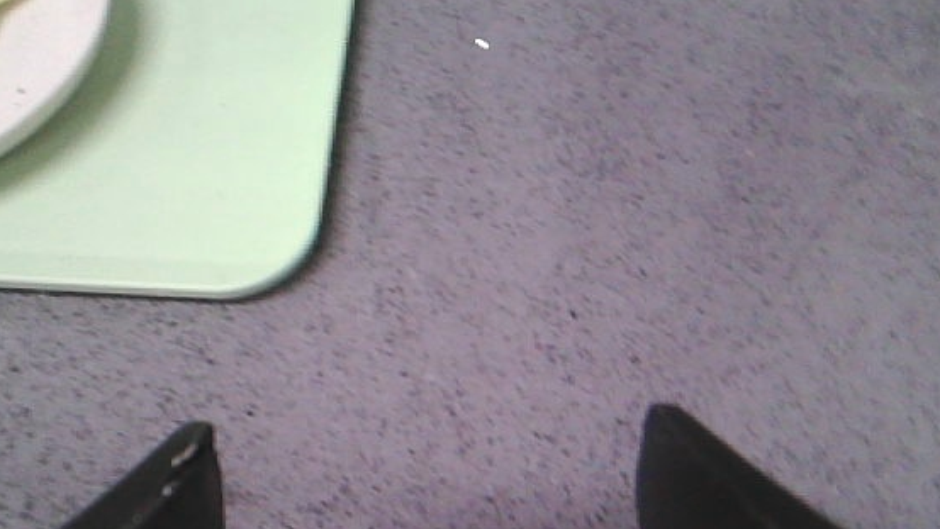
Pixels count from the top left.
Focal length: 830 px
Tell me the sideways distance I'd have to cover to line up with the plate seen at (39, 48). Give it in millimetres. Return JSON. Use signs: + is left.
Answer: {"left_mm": 181}
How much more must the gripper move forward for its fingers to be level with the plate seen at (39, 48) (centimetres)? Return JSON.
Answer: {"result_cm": 29.3}
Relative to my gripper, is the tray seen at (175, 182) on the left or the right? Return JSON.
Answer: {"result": "left"}
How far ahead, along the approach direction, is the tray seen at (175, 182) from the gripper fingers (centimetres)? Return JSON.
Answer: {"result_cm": 23.3}
